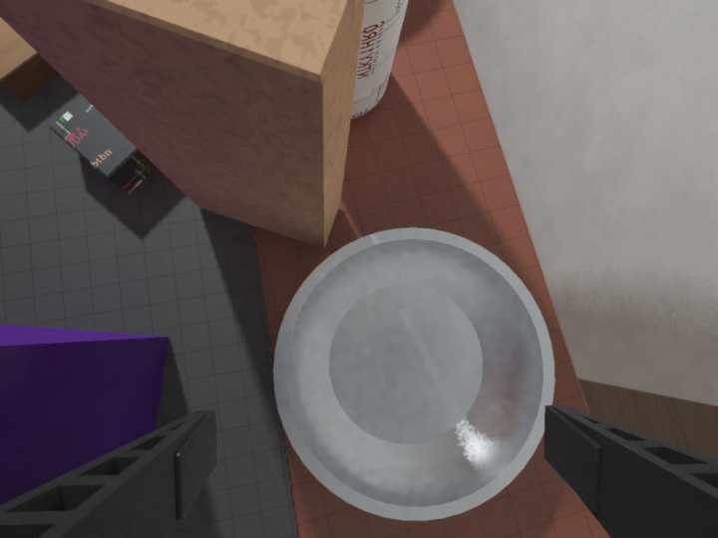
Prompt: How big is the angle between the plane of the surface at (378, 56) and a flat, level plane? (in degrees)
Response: 90

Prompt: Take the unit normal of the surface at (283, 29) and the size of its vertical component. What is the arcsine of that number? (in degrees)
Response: 90

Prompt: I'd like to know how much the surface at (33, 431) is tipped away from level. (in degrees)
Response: 90

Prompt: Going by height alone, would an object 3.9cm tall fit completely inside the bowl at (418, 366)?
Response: No.

